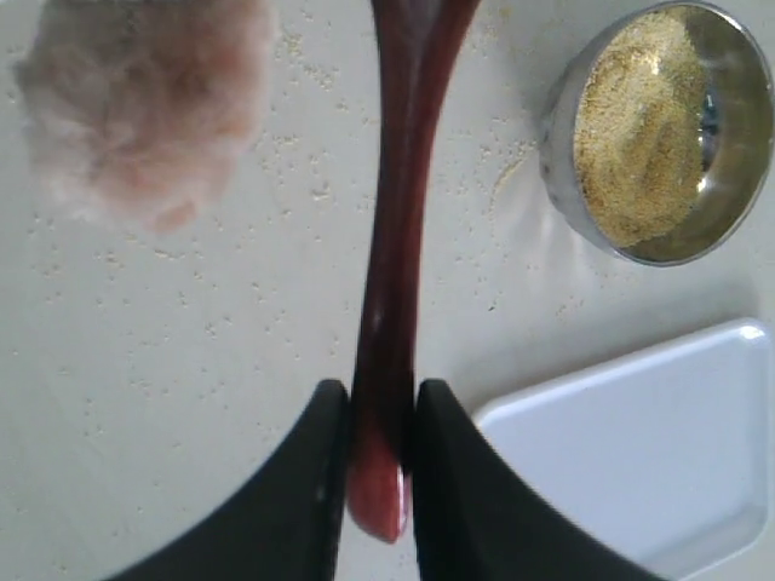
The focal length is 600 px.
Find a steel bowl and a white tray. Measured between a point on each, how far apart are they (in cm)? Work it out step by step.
Steel bowl: pixel (735, 127), depth ≈ 34.6 cm
White tray: pixel (644, 444), depth ≈ 43.6 cm
Gap in the image plane ≈ 20.9 cm
Depth gap = 43.6 - 34.6 = 9.0 cm
Total distance = √(gap in the image plane² + depth gap²) = √(20.9² + 9.0²) = 22.8 cm
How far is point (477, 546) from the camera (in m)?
0.066
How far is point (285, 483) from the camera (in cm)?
7.9
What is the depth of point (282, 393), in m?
0.338
